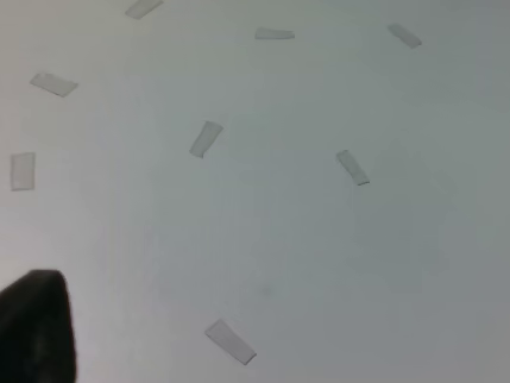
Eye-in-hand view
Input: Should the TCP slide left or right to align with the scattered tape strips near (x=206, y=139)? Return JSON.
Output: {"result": "left"}
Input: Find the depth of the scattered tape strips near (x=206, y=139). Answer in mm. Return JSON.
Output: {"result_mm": 499}
